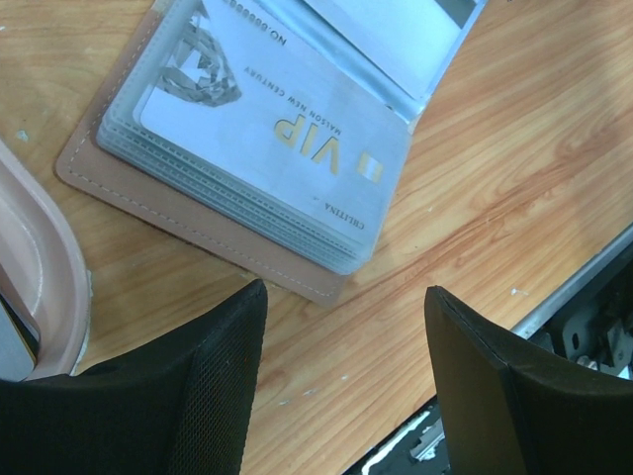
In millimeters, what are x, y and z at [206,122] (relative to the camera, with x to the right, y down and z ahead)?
(-32, -34, 128)

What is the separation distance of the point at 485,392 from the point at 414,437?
13.8 centimetres

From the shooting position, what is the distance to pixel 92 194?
0.131 m

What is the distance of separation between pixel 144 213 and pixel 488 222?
16.0 cm

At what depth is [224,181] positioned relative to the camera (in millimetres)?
132

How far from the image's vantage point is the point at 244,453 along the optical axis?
0.531 ft

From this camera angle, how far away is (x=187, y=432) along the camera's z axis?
7.7cm

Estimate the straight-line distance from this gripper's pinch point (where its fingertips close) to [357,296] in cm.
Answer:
3.2

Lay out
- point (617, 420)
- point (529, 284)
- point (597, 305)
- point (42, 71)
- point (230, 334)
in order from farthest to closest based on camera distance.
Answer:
point (597, 305) > point (529, 284) > point (42, 71) > point (230, 334) > point (617, 420)

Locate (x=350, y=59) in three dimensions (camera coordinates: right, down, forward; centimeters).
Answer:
(1.3, -6.5, 15.6)

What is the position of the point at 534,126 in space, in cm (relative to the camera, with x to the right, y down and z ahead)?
(11.9, -6.1, 22.5)

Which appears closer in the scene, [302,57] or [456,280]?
[302,57]

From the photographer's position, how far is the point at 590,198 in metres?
0.255

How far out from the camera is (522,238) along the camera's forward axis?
0.745 ft

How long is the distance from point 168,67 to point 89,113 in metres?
0.028

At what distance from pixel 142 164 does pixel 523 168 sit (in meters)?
0.188

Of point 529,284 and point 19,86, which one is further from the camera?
point 529,284

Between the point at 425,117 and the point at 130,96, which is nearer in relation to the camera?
the point at 130,96

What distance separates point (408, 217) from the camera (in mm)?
189

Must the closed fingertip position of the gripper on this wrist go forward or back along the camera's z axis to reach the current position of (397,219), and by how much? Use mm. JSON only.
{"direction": "forward", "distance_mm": 38}

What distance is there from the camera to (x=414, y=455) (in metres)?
0.202

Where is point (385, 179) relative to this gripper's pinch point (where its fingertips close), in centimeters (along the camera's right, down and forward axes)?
(1.5, -4.2, 1.3)

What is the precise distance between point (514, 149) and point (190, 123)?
0.556ft

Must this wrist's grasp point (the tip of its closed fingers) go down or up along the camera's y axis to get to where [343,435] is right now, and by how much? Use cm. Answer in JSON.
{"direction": "down", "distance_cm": 6.5}

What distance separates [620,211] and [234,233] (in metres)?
0.262

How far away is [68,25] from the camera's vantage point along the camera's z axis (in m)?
0.127

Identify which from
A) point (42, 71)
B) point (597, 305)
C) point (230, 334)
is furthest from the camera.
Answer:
point (597, 305)
